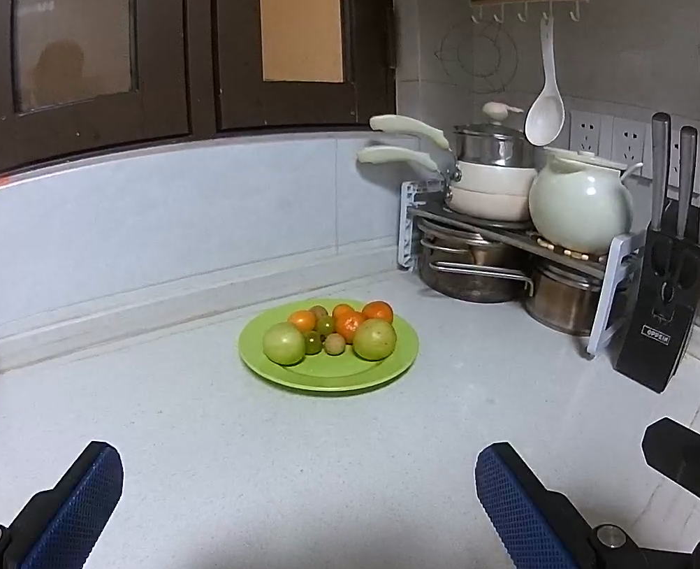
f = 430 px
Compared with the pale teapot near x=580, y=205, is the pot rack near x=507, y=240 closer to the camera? Nope
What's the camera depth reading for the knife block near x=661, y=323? 44.6 centimetres
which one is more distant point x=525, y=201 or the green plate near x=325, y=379 Point x=525, y=201
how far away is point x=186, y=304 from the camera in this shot 59.9 centimetres
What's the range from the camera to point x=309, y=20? 66.2 centimetres
